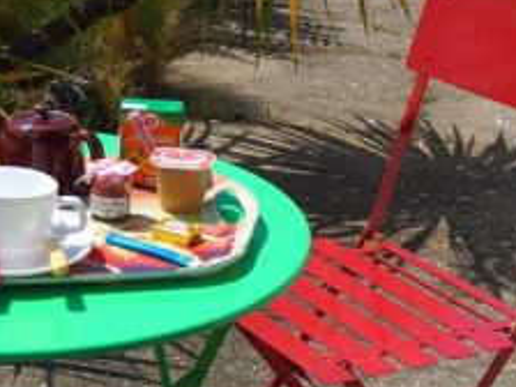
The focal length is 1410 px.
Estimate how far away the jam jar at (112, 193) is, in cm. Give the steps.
Edges: (112, 157), (112, 221)
Physical size ≈ 10.8 cm
Size in pixels = 221 - 157 = 64 px
Distance from the camera = focal length · physical size / size in pixels = 1410 · 10.8 / 64 = 237.9 cm
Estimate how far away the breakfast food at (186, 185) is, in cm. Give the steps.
Edges: (183, 147), (183, 216)
Physical size ≈ 12.0 cm
Size in pixels = 216 - 147 = 69 px
Distance from the camera = focal length · physical size / size in pixels = 1410 · 12.0 / 69 = 245.2 cm
